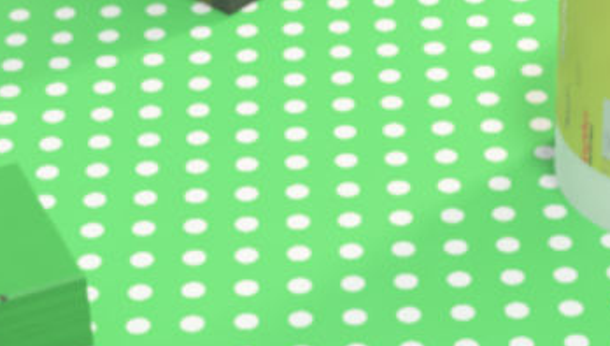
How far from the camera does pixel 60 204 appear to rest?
593 mm

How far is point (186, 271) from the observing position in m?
0.571

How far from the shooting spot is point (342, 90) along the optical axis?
2.061 ft

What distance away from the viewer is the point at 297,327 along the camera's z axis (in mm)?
553

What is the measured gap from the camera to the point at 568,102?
0.572 meters
